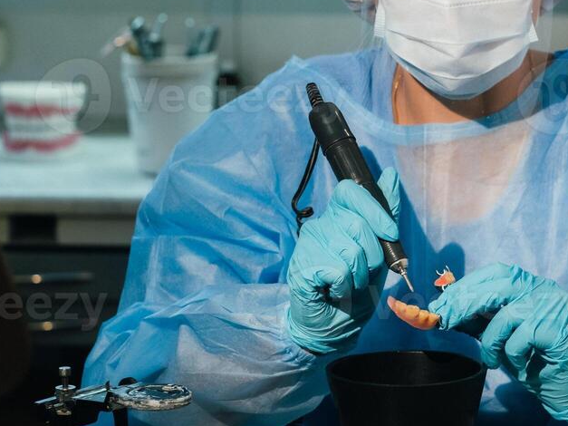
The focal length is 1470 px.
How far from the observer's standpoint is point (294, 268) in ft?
4.15

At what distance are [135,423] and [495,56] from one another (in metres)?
0.49

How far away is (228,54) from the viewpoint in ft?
9.51

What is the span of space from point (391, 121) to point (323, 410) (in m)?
0.31

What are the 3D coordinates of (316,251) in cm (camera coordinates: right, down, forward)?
(3, 3, 126)

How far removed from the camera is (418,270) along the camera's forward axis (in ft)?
4.79

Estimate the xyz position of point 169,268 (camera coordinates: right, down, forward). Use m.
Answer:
(-0.11, 0.05, 1.47)

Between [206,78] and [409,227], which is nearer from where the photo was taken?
[409,227]

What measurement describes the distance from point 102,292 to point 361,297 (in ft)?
4.06

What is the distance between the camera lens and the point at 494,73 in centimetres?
146

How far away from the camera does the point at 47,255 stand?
2.49m

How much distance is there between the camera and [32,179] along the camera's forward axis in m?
2.55

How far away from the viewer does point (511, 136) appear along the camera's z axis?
4.90ft

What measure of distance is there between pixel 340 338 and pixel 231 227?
222 millimetres

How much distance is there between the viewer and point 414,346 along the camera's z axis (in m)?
1.47

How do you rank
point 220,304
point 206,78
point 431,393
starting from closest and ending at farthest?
point 431,393 < point 220,304 < point 206,78

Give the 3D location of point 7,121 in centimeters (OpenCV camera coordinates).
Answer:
(-50, -17, 270)

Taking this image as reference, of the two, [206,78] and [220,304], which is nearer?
[220,304]

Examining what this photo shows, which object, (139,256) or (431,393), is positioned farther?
(139,256)

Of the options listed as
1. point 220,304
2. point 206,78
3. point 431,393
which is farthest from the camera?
point 206,78

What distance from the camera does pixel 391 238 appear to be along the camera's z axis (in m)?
1.28

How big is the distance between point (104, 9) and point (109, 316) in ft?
2.40

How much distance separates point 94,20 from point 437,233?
5.30 feet
